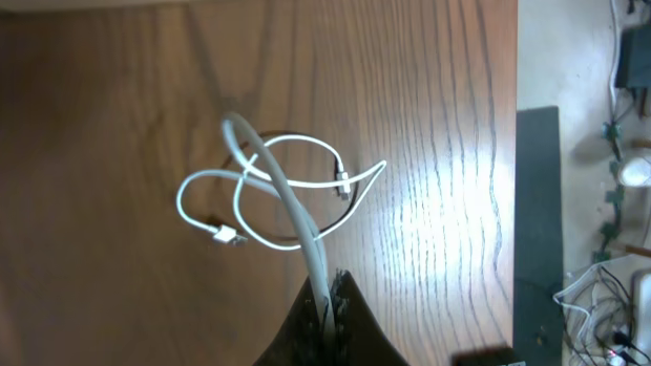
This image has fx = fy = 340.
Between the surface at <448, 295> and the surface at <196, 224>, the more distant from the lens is the surface at <448, 295>.
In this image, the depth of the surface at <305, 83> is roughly 0.271 m.
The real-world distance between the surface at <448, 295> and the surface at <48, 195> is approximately 0.356 m.
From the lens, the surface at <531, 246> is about 1.282 m away.
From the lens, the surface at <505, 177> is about 0.312 m away.
